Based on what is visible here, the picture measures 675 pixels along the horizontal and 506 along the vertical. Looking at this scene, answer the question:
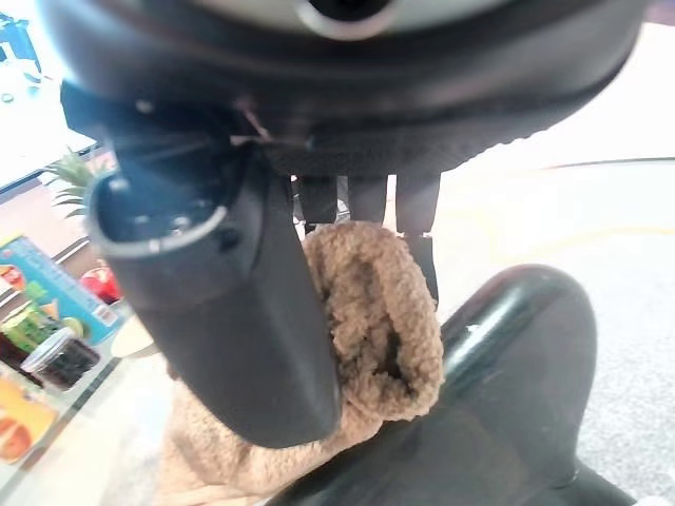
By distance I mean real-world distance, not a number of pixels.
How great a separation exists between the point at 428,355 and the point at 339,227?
0.037 m

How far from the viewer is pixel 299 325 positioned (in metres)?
0.071

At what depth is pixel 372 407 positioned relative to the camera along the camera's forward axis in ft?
0.250

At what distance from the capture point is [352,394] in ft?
0.254

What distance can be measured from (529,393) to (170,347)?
17.0cm

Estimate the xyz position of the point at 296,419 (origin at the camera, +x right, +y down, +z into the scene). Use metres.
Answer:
(-0.010, 0.037, 0.075)

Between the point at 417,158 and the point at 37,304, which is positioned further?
the point at 37,304

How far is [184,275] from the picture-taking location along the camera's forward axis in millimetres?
57

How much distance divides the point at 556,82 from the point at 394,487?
15.7cm

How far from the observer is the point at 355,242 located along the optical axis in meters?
0.077

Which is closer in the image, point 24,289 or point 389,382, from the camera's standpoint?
point 389,382

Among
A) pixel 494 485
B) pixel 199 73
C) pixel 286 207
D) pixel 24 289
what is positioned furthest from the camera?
pixel 24 289

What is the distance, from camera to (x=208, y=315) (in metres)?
0.061

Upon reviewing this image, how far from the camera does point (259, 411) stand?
7.4cm

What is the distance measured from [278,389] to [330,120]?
0.057 metres

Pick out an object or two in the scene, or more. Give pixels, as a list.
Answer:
- cloth [373, 317]

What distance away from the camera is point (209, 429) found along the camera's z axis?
106mm

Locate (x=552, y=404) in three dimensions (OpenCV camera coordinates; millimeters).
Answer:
(114, 75, 169)
